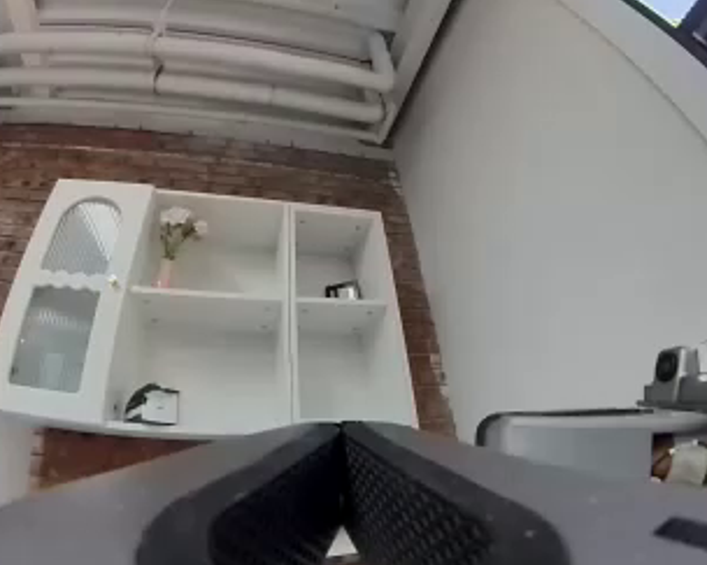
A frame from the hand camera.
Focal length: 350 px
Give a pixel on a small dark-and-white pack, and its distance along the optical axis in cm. column 154, row 403, 68.0 cm
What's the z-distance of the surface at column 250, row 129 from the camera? roughly 152.9 cm
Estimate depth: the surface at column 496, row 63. roughly 104.5 cm
